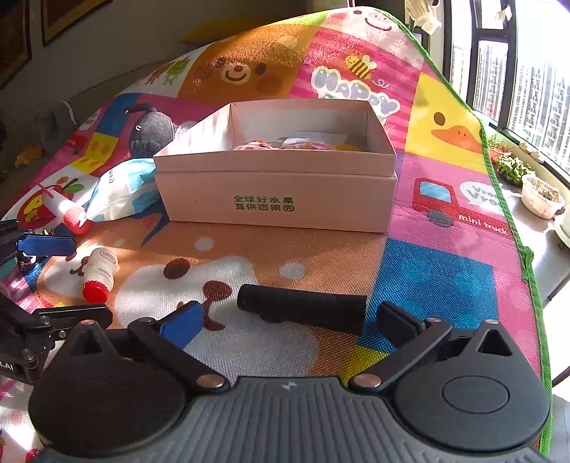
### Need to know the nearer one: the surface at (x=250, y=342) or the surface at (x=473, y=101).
the surface at (x=250, y=342)

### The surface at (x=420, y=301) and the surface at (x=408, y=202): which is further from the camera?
the surface at (x=408, y=202)

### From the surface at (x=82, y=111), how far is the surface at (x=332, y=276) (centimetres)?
155.4 centimetres

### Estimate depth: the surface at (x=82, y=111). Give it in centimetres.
97.8 centimetres

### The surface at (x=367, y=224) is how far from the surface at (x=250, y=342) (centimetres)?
12.7 centimetres

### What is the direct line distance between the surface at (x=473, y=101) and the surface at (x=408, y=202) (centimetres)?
312.2 centimetres

